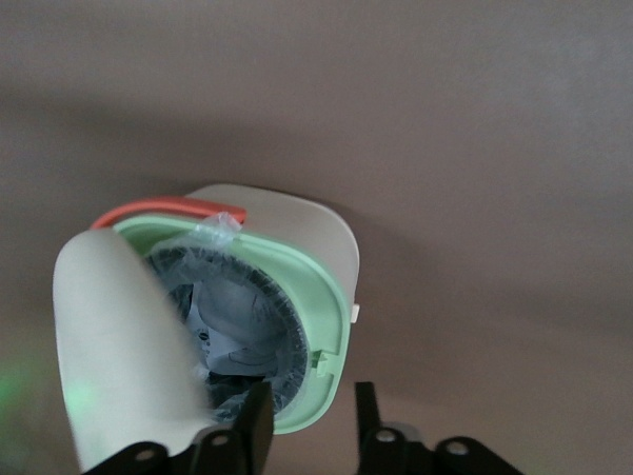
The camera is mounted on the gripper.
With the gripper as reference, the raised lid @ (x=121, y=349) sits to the left.
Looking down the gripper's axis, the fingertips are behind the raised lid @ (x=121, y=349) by 55 millimeters.
